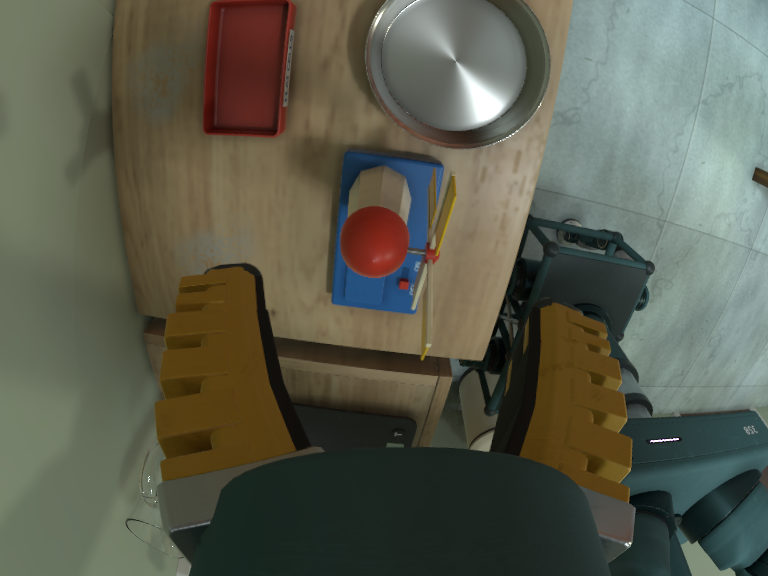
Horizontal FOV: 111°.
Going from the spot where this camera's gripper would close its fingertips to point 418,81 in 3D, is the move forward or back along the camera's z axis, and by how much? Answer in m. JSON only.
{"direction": "forward", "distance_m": 0.188}

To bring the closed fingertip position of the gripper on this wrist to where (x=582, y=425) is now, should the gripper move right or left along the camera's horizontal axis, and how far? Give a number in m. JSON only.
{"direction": "right", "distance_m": 0.037}

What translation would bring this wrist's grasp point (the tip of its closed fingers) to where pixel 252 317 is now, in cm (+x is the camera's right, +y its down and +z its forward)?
(-3.5, -0.8, -2.6)

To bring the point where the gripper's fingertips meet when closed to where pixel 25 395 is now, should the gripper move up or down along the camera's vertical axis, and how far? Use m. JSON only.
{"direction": "down", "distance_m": 0.083}

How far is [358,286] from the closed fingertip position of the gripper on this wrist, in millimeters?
275

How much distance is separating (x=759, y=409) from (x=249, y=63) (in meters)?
3.21

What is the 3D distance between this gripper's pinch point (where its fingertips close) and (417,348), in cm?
35.0

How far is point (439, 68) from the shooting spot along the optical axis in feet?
0.98

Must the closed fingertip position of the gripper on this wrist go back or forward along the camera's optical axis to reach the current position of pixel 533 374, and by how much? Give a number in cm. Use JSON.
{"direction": "back", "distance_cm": 3.0}

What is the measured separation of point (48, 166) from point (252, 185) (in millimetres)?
206

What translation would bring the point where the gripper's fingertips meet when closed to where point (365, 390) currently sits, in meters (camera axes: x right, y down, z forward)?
(-0.027, 0.117, 0.381)

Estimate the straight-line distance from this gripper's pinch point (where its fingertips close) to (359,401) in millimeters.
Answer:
416

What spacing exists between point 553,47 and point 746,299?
1934 millimetres

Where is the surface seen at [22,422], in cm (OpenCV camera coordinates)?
(-32.9, 12.2, 23.8)

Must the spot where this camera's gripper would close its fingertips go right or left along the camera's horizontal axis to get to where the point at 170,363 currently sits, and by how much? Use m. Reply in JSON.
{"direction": "left", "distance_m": 0.047}

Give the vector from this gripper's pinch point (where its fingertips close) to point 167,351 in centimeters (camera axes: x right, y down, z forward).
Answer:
(-4.9, -0.2, -4.3)

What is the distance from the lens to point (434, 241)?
238 mm

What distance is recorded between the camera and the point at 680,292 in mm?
1338

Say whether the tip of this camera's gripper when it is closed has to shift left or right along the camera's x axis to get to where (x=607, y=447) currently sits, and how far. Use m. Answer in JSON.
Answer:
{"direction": "right", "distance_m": 0.041}

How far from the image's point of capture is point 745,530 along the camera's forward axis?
1.053 ft
